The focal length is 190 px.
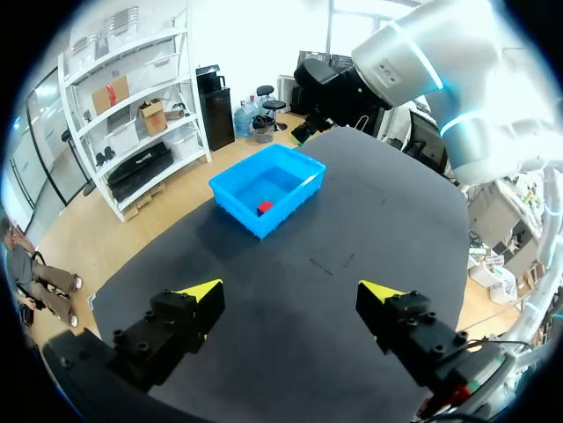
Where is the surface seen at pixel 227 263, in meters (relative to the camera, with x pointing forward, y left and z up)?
(0.330, 0.119, -0.092)

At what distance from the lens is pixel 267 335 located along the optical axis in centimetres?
25.0

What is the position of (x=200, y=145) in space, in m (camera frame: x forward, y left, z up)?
(1.650, 0.924, 0.716)

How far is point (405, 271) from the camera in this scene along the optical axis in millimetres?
329

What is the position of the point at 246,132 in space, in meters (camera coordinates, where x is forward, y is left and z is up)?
(2.085, 0.534, 1.023)

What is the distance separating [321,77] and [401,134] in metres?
2.981

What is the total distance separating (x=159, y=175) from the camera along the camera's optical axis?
140.0 centimetres

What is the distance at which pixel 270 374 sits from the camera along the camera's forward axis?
205 mm

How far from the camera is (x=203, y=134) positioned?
1558mm

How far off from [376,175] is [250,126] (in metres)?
1.917

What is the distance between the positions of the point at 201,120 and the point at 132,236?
4.022ft

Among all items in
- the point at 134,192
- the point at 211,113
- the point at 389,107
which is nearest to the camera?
the point at 389,107

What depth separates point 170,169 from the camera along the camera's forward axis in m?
1.462

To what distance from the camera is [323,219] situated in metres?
0.413

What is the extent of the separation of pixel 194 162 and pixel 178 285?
1.838 m

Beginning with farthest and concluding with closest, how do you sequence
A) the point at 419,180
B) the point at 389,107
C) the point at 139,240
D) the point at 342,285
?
the point at 139,240 → the point at 419,180 → the point at 342,285 → the point at 389,107

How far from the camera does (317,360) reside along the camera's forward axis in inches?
8.79

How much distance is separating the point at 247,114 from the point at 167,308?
89.45 inches

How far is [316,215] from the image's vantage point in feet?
1.382

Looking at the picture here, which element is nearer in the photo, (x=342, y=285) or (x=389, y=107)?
(x=389, y=107)

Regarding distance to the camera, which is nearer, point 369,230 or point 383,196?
point 369,230

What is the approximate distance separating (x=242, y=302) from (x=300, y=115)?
9.875 feet
